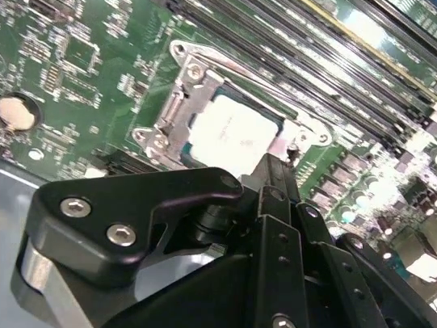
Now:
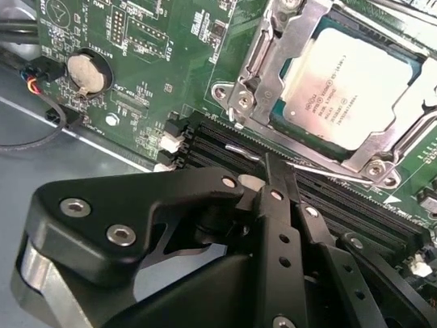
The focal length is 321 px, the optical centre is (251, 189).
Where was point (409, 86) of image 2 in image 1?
[276, 136]
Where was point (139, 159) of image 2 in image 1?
hidden
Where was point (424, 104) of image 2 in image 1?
[288, 149]
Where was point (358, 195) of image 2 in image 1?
hidden
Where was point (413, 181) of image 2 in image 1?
hidden
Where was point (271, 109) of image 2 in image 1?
[181, 149]
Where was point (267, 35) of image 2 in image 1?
[178, 96]
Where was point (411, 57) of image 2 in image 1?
[276, 117]
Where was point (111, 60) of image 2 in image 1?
[42, 104]
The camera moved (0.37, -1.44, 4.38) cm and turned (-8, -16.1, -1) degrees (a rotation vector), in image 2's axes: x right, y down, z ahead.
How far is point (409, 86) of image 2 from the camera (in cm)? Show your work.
Match in image 1: (276, 136)
Lens distortion: small
With the camera's turn undone = (276, 136) rotated by (8, 16.1, 1) degrees = (376, 84)
Disparity in x = 376 - 409 = -33 px
Pixels from centre = 376 - 251 = 125 px
Depth = (focal length × move right - pixels from centre × move ahead) / disparity = (321 × 0.37 - 125 × 4.38) / (-33) = (118.77 - 547.5) / (-33) = -428.73 / (-33) = 13.0 cm
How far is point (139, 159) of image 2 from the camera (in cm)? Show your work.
Match in image 1: hidden, so can't triangulate
Depth ≈ 19.4 cm
